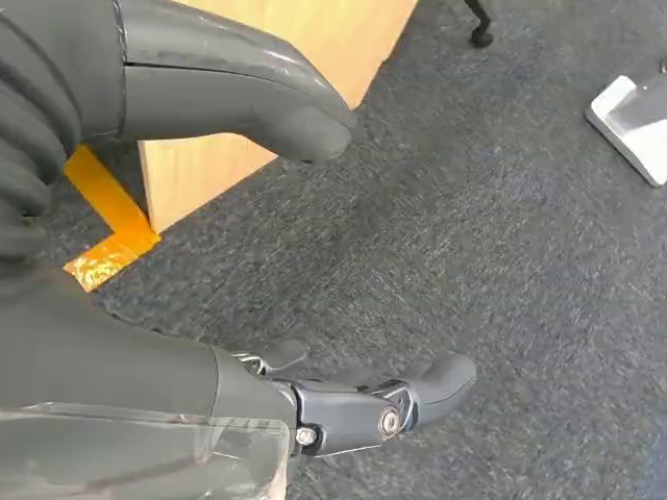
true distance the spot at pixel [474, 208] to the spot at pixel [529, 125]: 0.393 m
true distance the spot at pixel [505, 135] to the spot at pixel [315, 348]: 0.820 m
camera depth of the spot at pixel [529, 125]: 1.288 m
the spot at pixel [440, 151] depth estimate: 1.137 m
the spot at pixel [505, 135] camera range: 1.237 m
